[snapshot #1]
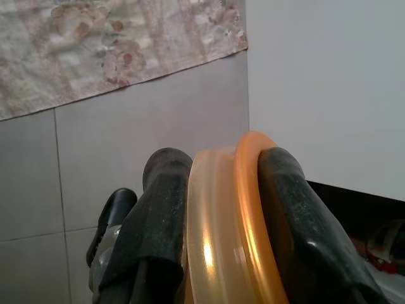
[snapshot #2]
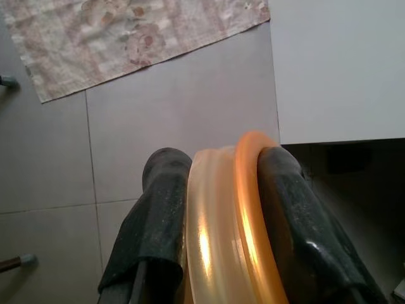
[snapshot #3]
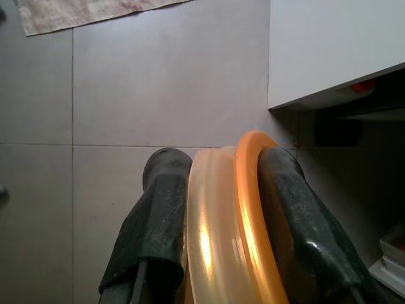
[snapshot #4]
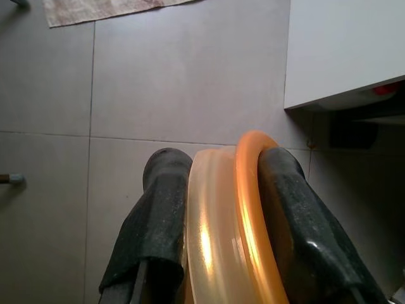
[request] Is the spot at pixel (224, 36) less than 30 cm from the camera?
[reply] No.
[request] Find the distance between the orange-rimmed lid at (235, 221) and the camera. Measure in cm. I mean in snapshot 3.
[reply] About 6.7 cm.
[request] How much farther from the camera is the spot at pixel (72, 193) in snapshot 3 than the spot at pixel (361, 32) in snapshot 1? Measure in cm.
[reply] 22.2 cm.
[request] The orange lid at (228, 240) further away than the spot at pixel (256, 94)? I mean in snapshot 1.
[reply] No.
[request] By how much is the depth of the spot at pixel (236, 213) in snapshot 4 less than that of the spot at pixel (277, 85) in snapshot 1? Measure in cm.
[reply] 54.4 cm.
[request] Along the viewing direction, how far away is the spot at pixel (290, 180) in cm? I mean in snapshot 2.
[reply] About 6.7 cm.
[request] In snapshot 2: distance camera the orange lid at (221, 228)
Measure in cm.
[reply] About 6.5 cm.
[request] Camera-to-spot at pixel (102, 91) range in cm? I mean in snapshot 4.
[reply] About 63.5 cm.
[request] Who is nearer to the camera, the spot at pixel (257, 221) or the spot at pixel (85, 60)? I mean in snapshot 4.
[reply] The spot at pixel (257, 221).
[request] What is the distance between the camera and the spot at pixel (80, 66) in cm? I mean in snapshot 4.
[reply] About 62.7 cm.
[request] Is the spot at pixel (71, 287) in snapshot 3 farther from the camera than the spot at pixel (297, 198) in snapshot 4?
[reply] Yes.
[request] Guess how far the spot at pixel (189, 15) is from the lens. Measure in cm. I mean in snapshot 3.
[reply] About 64.6 cm.
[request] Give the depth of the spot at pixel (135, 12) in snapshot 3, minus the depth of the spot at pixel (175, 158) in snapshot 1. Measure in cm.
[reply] 54.3 cm.
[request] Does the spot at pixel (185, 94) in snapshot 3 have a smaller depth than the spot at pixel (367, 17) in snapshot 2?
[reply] No.
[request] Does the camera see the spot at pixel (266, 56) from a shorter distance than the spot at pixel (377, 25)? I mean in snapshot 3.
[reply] No.
